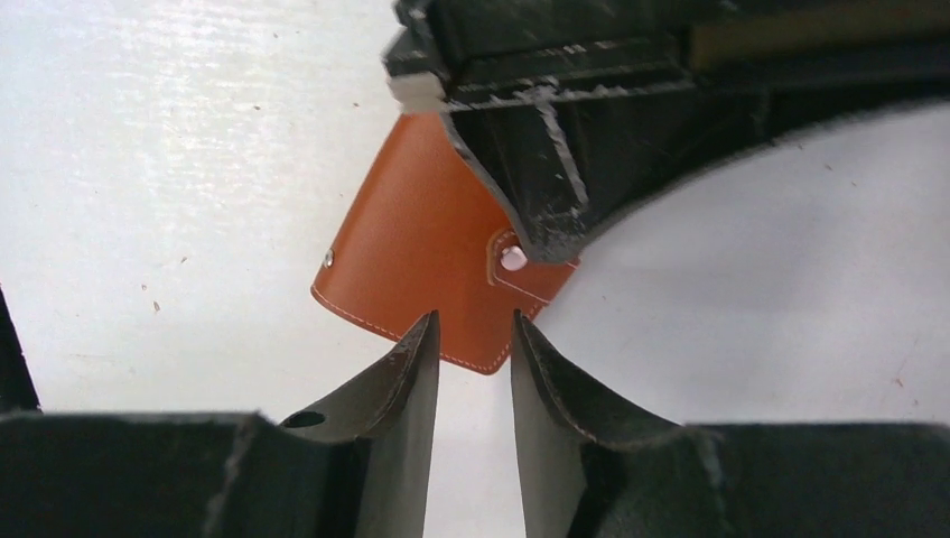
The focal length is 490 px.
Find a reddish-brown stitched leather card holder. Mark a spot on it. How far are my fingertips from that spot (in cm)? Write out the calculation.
Where the fingertips would meet: at (473, 324), depth ≈ 14.9 cm
Reddish-brown stitched leather card holder: at (424, 240), depth ≈ 16.5 cm
Forward = object depth - fingertip depth = 16.5 - 14.9 = 1.6 cm
Right of the fingertips ≈ -1.7 cm
Down from the fingertips ≈ -2.7 cm
Straight-line distance = sqrt(forward^2 + right^2 + down^2) = sqrt(1.6^2 + (-1.7)^2 + (-2.7)^2) = 3.6 cm
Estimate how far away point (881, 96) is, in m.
0.075
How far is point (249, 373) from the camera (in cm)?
20.5
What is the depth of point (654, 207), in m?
0.187
